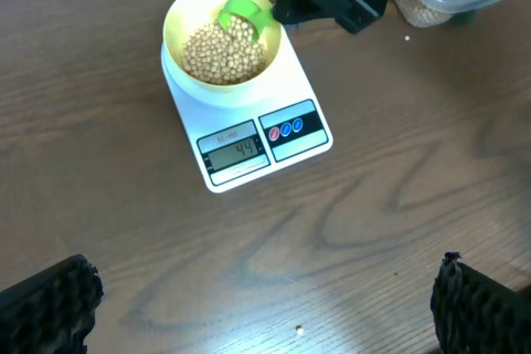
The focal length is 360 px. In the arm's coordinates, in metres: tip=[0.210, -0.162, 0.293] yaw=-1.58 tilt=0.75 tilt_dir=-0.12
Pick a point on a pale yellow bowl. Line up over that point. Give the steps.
Pale yellow bowl: at (197, 6)
Where the gripper would land: (237, 267)
Error right in the image ≈ -0.054 m
Error up in the image ≈ 0.264 m
Image right, in the arm's axes = (cos(yaw), sin(yaw)) = (cos(-1.58), sin(-1.58)) = (-0.009, -1.000)
Image up, in the arm's axes = (-sin(yaw), cos(yaw)) = (1.000, -0.009)
Move = error right × image right + error up × image up = -0.054 × (-0.009, -1.000) + 0.264 × (1.000, -0.009) = (0.264, 0.052) m
New position = tip + move = (0.210, -0.162) + (0.264, 0.052) = (0.474, -0.110) m
Distance to move = √(0.264² + 0.052²) = 0.269 m
Lined up already (within 0.02 m)? 0.269 ≥ 0.02, so no
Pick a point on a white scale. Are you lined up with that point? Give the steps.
White scale: at (253, 138)
Where the gripper would land: (237, 267)
Error right in the image ≈ 0.012 m
Error up in the image ≈ 0.136 m
Image right, in the arm's axes = (cos(yaw), sin(yaw)) = (cos(-1.58), sin(-1.58)) = (-0.009, -1.000)
Image up, in the arm's axes = (-sin(yaw), cos(yaw)) = (1.000, -0.009)
Move = error right × image right + error up × image up = 0.012 × (-0.009, -1.000) + 0.136 × (1.000, -0.009) = (0.136, -0.013) m
New position = tip + move = (0.210, -0.162) + (0.136, -0.013) = (0.346, -0.175) m
Distance to move = √(0.136² + (-0.013)²) = 0.137 m
Lined up (within 0.02 m)? 0.137 ≥ 0.02, so no
